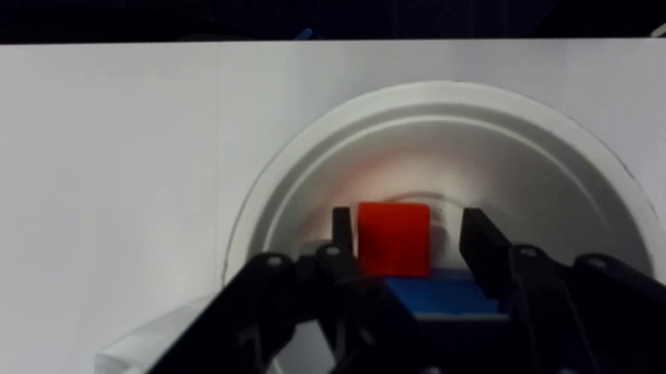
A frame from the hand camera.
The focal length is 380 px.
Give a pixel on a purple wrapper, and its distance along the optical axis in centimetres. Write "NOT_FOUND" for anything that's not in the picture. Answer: NOT_FOUND
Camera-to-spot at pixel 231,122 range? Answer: about 20.7 cm
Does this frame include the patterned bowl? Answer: no
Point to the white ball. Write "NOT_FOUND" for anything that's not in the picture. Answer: NOT_FOUND
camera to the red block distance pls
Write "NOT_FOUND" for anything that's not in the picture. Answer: about 17.3 cm
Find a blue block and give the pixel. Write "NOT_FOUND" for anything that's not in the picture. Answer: 442,296
